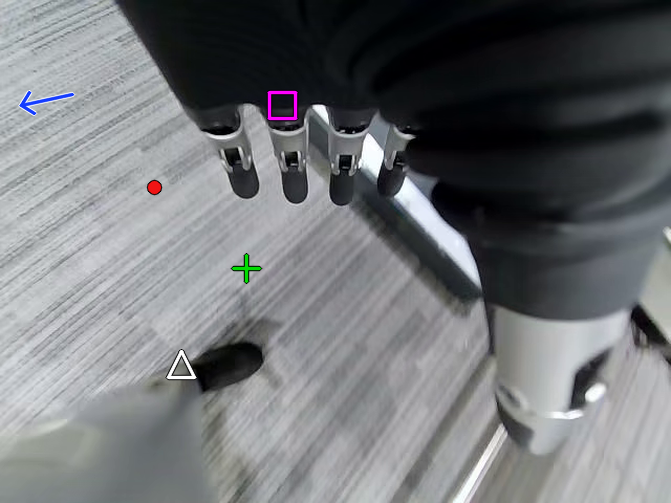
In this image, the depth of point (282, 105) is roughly 9 cm.
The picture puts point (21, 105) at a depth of 56 cm.
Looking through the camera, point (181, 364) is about 57 cm away.
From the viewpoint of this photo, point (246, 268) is 63 cm away.
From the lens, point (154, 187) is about 60 cm away.
